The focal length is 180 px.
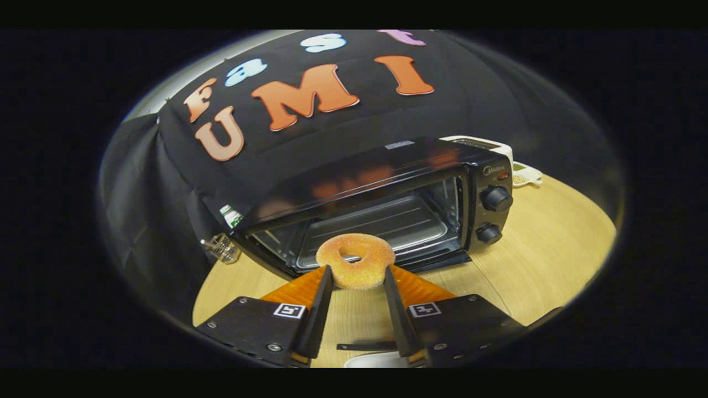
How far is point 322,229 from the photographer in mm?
362

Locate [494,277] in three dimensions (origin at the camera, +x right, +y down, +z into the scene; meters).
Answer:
(0.193, 0.116, 0.184)

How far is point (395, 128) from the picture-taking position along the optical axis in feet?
2.172

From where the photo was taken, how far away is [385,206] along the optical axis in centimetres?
36.0

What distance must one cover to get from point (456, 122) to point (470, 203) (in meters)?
0.682

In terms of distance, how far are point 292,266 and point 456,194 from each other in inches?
10.50

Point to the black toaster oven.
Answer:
(387,166)

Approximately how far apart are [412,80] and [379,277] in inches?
30.96

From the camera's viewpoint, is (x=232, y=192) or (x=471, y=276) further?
(x=232, y=192)

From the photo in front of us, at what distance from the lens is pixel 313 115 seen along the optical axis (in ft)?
2.070

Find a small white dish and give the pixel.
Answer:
(526,176)

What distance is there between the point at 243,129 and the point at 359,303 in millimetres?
888

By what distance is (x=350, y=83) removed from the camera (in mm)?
549

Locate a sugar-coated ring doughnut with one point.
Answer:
(357,269)

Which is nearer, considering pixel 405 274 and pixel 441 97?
pixel 405 274

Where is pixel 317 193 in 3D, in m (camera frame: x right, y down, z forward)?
(-0.050, -0.018, 0.216)

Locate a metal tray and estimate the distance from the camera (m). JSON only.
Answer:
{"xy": [387, 224], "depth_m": 0.303}

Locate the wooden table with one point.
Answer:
(547,249)

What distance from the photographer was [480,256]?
0.229 meters

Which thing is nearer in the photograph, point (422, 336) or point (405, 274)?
point (422, 336)

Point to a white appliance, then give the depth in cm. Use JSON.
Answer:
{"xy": [487, 145], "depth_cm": 31.5}

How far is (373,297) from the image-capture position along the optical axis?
24.1cm

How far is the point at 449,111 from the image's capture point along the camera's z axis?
1.963 ft
